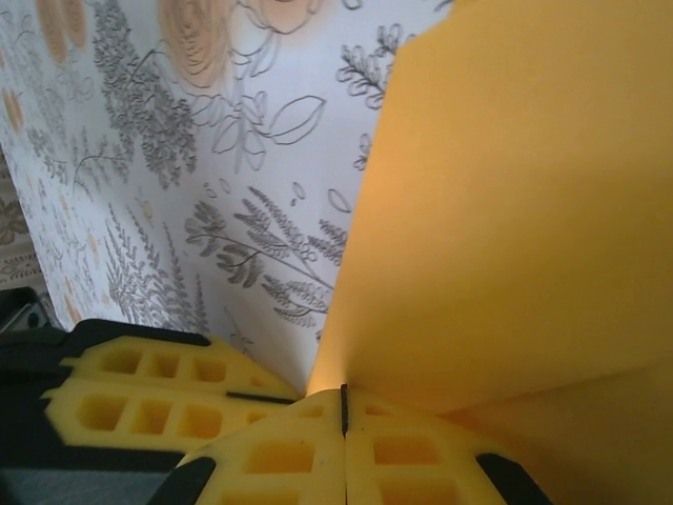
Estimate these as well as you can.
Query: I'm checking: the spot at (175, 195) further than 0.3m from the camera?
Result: No
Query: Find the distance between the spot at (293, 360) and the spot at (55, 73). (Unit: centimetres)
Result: About 21.4cm apart.
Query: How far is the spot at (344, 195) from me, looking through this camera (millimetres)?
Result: Its depth is about 86mm.
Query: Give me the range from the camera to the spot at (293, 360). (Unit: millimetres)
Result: It's 121mm away.
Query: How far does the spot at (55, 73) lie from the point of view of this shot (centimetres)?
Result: About 21.9cm.
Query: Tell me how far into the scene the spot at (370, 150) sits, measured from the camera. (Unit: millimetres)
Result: Its depth is about 77mm.
